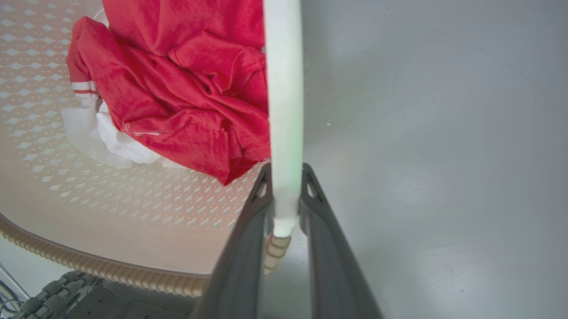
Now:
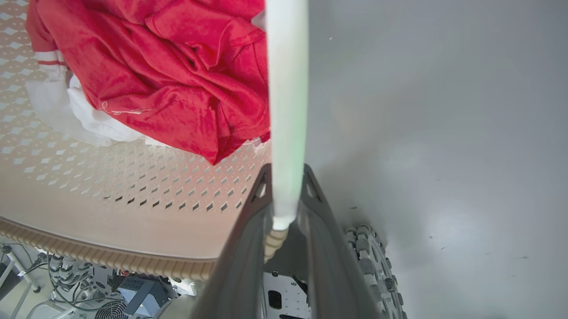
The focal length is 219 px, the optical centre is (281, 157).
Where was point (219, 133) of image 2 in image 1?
moved
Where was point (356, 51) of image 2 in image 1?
[356, 134]
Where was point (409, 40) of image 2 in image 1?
[414, 125]
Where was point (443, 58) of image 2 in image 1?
[451, 142]
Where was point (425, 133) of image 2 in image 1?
[435, 215]
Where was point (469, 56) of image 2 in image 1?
[481, 140]
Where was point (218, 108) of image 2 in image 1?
moved
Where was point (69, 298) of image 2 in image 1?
out of view
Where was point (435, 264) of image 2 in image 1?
out of view
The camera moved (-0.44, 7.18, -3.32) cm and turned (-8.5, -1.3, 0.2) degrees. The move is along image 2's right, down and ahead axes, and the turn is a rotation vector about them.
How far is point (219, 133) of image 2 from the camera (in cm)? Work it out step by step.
Same point in image 1: it moved, so can't triangulate
Depth ≈ 22.1 cm
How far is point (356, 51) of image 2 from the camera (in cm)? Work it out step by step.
Same point in image 1: (356, 134)
Lens distortion: small
Without the rotation = (356, 134) rotated by (8.5, 1.3, -0.2) degrees = (364, 100)
Shift in y = 100 - 51 = 49 px
Pixels from centre = 100 - 157 = -57 px
Depth = (focal length × move down - pixels from centre × move ahead) / shift = (219 × 7.18 - (-57) × (-3.32)) / 49 = (1572.42 - 189.24) / 49 = 1383.18 / 49 = 28.2 cm
